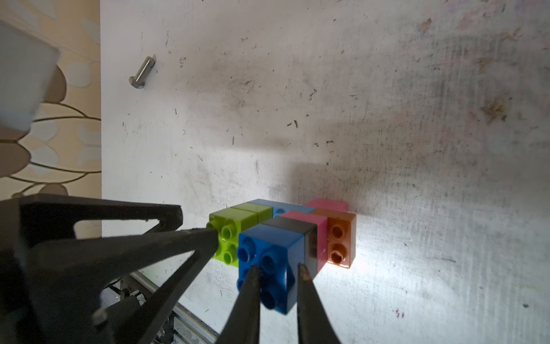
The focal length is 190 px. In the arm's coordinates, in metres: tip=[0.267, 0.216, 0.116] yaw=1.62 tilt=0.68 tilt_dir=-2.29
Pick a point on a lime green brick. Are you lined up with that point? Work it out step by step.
Lime green brick: pixel (264, 210)
Going straight down, the gripper lands at: (280, 277)
Offset right in the picture: about -0.050 m
Offset up in the picture: about 0.015 m
Picture right, in the arm's axes = (cos(yaw), sin(yaw)) = (cos(1.62), sin(1.62)) = (-0.049, 0.999)
Picture up, in the arm's axes = (-sin(yaw), cos(yaw)) = (-0.999, -0.049)
Move = offset right * picture right + offset up * picture up = -0.050 * (-0.049, 0.999) + 0.015 * (-0.999, -0.049) = (-0.013, -0.051) m
New position = tip + move = (0.267, 0.216) + (-0.013, -0.051) = (0.254, 0.165) m
Distance to move = sqrt((-0.013)^2 + (-0.051)^2) = 0.053 m
Lined up (within 0.02 m)? 0.053 >= 0.02, so no
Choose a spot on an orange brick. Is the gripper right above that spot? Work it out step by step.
Orange brick: pixel (342, 221)
Going straight down, the gripper lands at: (280, 277)
Offset right in the picture: about 0.017 m
Offset up in the picture: about 0.015 m
Picture right, in the arm's axes = (cos(yaw), sin(yaw)) = (cos(1.62), sin(1.62)) = (-0.049, 0.999)
Picture up, in the arm's axes = (-sin(yaw), cos(yaw)) = (-0.999, -0.049)
Move = offset right * picture right + offset up * picture up = 0.017 * (-0.049, 0.999) + 0.015 * (-0.999, -0.049) = (-0.016, 0.016) m
New position = tip + move = (0.267, 0.216) + (-0.016, 0.016) = (0.251, 0.232) m
Distance to move = sqrt((-0.016)^2 + 0.016^2) = 0.023 m
Lined up (within 0.02 m)? 0.023 >= 0.02, so no
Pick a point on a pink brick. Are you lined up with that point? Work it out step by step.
Pink brick: pixel (337, 203)
Going straight down, the gripper lands at: (280, 277)
Offset right in the picture: about 0.001 m
Offset up in the picture: about 0.019 m
Picture right, in the arm's axes = (cos(yaw), sin(yaw)) = (cos(1.62), sin(1.62)) = (-0.049, 0.999)
Picture up, in the arm's axes = (-sin(yaw), cos(yaw)) = (-0.999, -0.049)
Move = offset right * picture right + offset up * picture up = 0.001 * (-0.049, 0.999) + 0.019 * (-0.999, -0.049) = (-0.019, 0.000) m
New position = tip + move = (0.267, 0.216) + (-0.019, 0.000) = (0.248, 0.216) m
Distance to move = sqrt((-0.019)^2 + 0.000^2) = 0.019 m
Lined up (within 0.02 m)? 0.019 < 0.02, so yes
